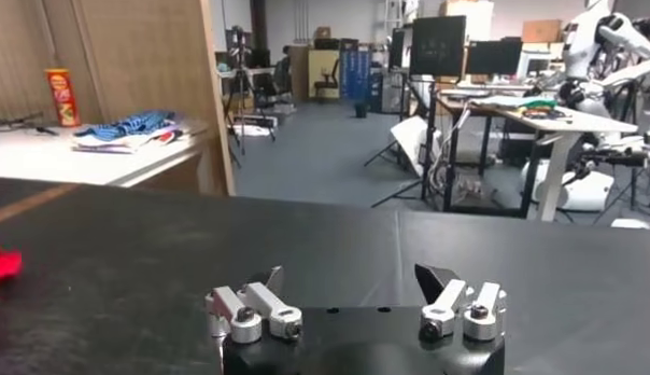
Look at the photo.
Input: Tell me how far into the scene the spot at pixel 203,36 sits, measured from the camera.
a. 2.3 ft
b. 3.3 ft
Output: b
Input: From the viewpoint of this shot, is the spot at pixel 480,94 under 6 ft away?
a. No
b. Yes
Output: a
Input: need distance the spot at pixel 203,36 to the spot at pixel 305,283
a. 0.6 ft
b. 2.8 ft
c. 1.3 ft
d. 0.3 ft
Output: b
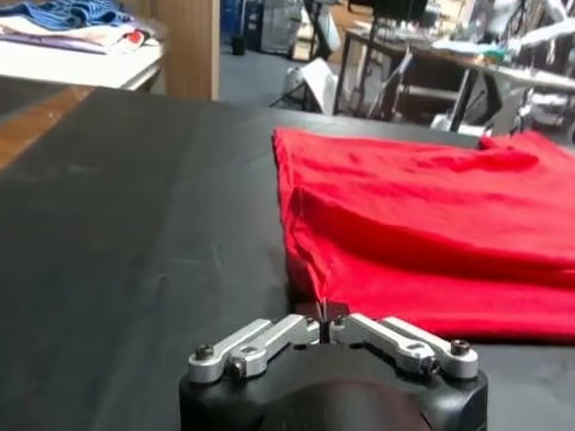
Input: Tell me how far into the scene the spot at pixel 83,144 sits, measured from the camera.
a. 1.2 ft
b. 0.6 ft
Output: a
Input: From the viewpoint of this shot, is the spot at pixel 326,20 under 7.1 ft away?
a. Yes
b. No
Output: b
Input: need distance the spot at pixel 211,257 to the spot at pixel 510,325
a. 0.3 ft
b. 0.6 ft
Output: b
